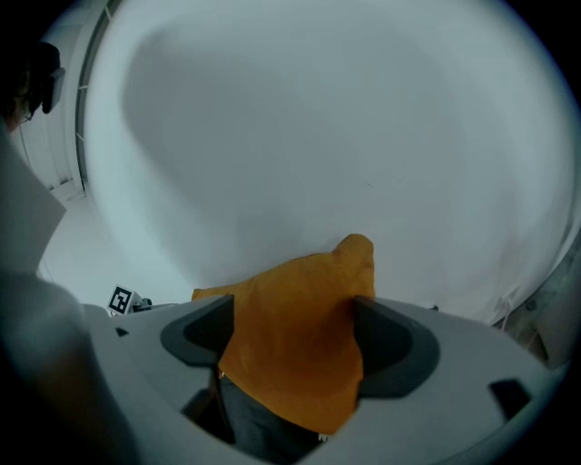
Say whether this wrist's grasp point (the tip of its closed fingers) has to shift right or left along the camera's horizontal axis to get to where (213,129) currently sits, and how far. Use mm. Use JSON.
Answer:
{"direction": "left", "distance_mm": 85}

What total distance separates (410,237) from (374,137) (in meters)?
0.109

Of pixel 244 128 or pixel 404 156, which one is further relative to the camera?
pixel 244 128

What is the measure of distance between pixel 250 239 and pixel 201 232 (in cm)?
10.2

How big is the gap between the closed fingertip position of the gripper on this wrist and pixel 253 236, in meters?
0.100

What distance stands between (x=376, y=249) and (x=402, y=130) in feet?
0.401

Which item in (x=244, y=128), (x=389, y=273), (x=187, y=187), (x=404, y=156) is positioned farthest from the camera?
(x=187, y=187)

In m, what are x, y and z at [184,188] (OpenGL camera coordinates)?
(-0.170, 0.069, -0.182)

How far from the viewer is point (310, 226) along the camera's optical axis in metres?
0.153

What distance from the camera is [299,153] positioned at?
0.400 feet

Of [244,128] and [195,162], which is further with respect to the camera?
[195,162]

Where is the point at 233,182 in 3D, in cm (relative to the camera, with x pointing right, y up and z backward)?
(-6.9, 6.0, -15.4)

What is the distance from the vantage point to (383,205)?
4.70 inches

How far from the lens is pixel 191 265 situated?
28.3 centimetres

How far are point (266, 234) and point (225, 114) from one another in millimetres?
153

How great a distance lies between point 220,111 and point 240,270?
0.765 feet

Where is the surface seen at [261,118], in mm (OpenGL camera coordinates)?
(-29, 113, -113)

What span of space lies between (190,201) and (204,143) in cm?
9.7

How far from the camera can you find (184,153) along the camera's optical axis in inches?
6.01

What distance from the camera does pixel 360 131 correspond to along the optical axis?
0.319 ft

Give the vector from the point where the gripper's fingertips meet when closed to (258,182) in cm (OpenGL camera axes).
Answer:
(-2.9, 10.8, -4.0)

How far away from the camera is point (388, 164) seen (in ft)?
0.336

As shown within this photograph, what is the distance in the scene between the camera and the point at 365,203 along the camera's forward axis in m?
0.125

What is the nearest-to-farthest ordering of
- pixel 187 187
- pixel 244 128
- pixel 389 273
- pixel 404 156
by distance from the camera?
pixel 404 156 < pixel 244 128 < pixel 389 273 < pixel 187 187

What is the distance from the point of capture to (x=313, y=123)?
10.5 centimetres

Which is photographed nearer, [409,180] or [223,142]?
[409,180]
